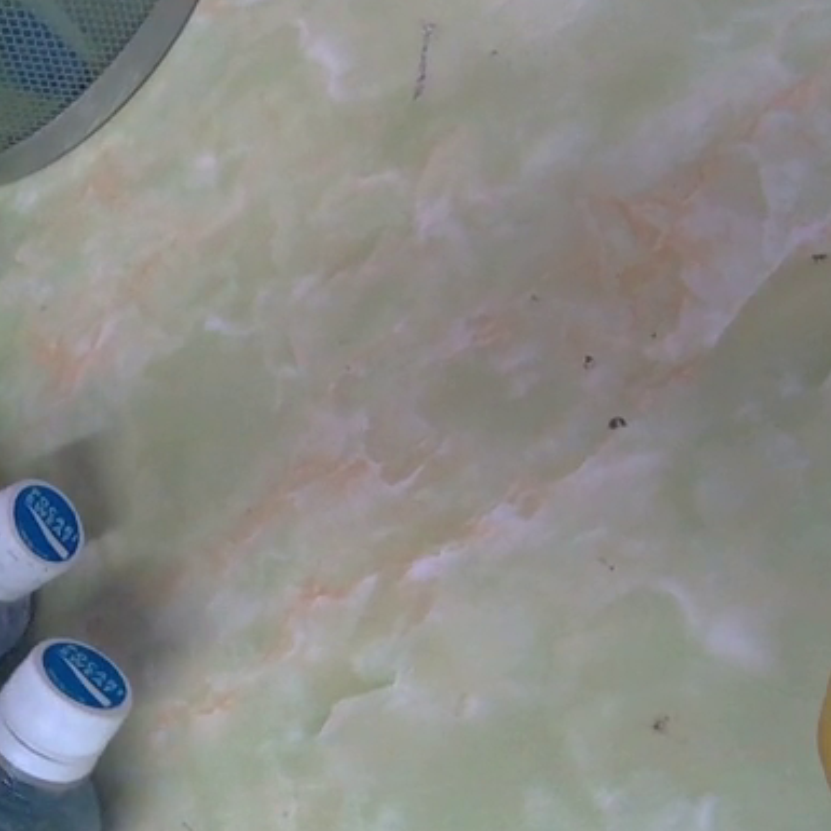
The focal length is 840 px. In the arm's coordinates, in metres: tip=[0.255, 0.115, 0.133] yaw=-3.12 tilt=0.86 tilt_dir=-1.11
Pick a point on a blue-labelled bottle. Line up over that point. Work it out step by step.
Blue-labelled bottle: at (63, 704)
Where the gripper would land: (632, 682)
Error right in the picture ≈ -0.128 m
Error up in the picture ≈ -0.002 m
Picture right, in the arm's axes = (cos(yaw), sin(yaw)) = (cos(-3.12), sin(-3.12)) = (-1.000, -0.022)
Picture up, in the arm's axes = (-sin(yaw), cos(yaw)) = (0.022, -1.000)
Move = error right * picture right + error up * picture up = -0.128 * (-1.000, -0.022) + (-0.002) * (0.022, -1.000) = (0.128, 0.005) m
Goal = tip + move = (0.255, 0.115) + (0.128, 0.005) = (0.383, 0.120) m
Length of the move = sqrt(0.128^2 + 0.005^2) = 0.128 m
Already lined up (within 0.02 m)? 0.128 >= 0.02, so no
